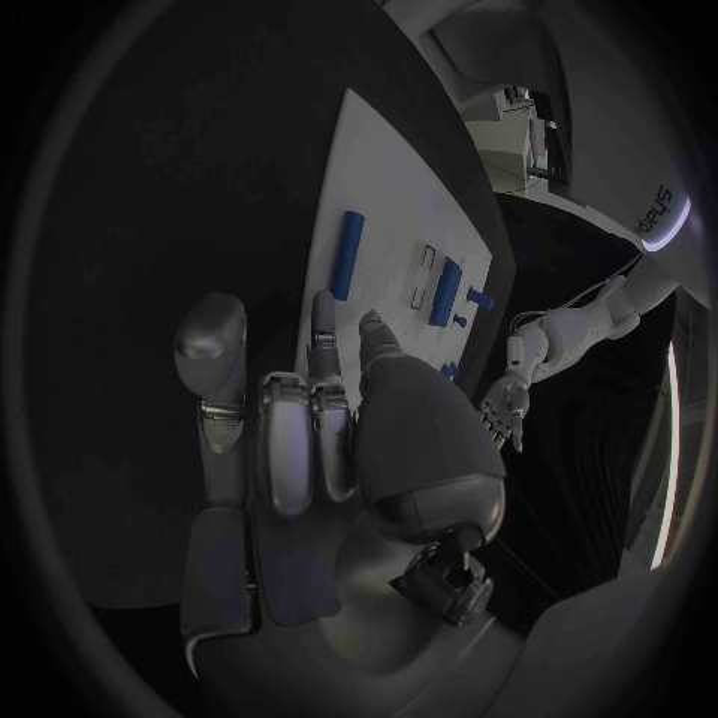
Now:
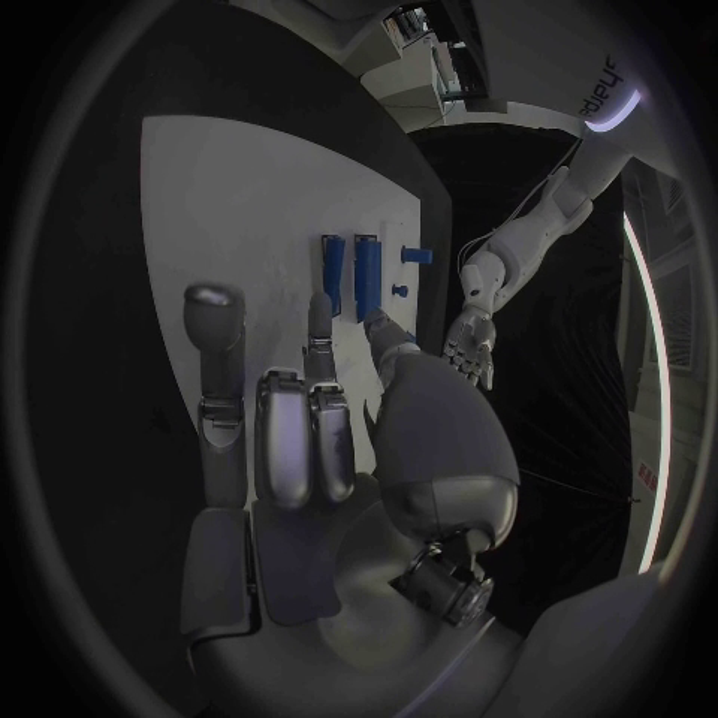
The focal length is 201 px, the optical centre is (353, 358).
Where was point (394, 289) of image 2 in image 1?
[455, 318]
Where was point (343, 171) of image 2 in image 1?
[447, 204]
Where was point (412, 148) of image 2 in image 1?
[495, 206]
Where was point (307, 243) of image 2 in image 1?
[413, 242]
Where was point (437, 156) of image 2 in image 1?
[512, 223]
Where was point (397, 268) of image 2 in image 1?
[461, 302]
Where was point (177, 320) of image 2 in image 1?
[322, 236]
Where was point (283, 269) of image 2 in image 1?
[394, 251]
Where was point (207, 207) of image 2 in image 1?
[365, 176]
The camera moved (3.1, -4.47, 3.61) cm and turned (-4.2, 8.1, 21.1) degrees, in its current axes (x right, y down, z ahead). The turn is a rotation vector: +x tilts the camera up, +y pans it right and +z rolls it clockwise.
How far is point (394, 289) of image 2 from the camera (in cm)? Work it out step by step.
Match in image 1: (455, 318)
Lens distortion: too large to triangulate
Depth ≈ 26.6 cm
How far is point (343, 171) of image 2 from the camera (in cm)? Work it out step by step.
Match in image 1: (447, 204)
Lens distortion: too large to triangulate
Depth ≈ 15.9 cm
